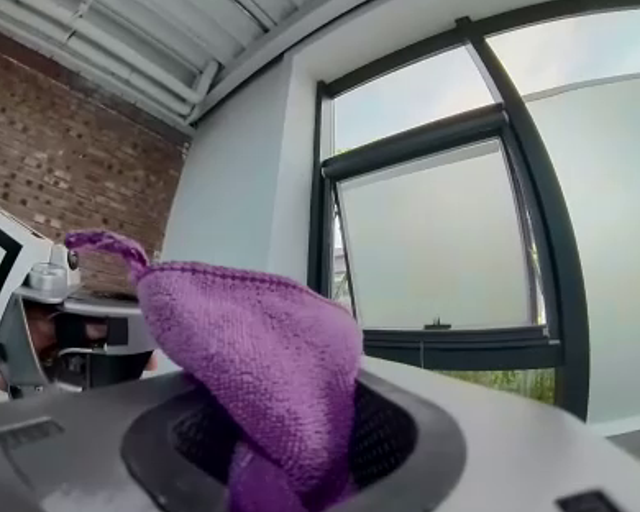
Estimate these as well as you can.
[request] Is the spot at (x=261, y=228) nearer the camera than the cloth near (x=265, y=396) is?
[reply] no
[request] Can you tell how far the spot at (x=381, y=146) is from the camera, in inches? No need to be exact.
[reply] about 40in
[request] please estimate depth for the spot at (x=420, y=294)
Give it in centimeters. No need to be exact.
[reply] about 107cm
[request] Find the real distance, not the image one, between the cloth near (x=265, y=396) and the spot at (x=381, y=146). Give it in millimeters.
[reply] about 1126mm
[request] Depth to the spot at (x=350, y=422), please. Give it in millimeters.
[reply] about 80mm
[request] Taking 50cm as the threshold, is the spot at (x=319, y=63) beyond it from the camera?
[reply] yes
